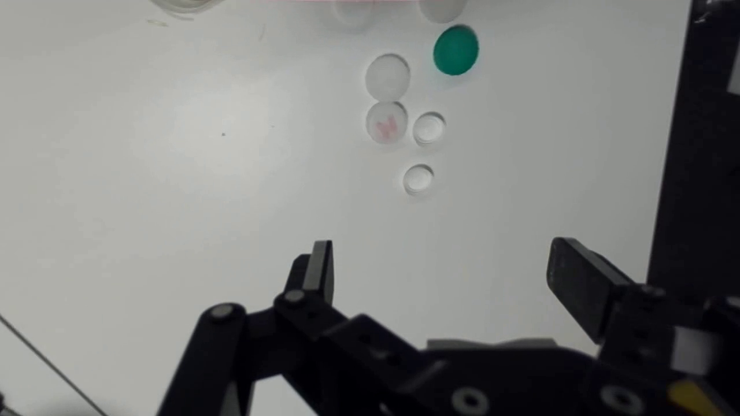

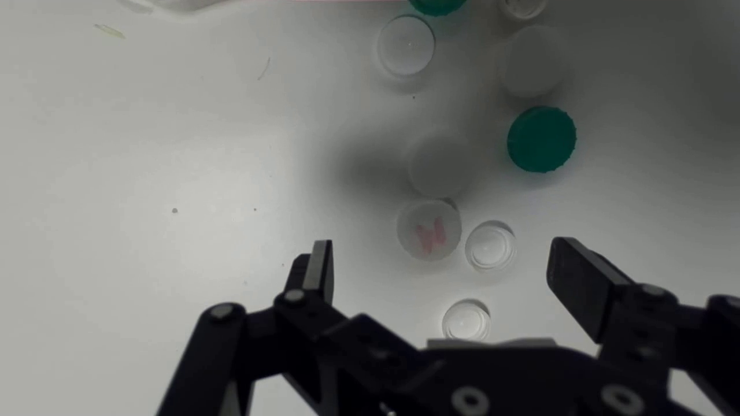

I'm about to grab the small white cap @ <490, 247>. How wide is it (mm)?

around 33 millimetres

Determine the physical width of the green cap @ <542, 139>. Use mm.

around 42 millimetres

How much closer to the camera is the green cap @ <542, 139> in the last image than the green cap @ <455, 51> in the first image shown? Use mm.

115 millimetres

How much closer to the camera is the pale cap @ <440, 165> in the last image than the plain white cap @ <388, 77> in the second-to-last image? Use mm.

119 millimetres

